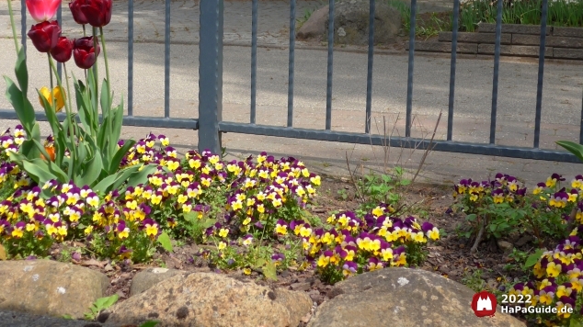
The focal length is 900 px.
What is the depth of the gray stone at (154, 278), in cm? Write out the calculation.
Endpoints: (129, 295), (183, 270)
True span ≈ 20.8 cm
Apparent span = √((183 − 129)² + (295 − 270)²) = 60 px
Depth = focal length × true span ÷ apparent span = 900 × 20.8 ÷ 60 = 312.0 cm
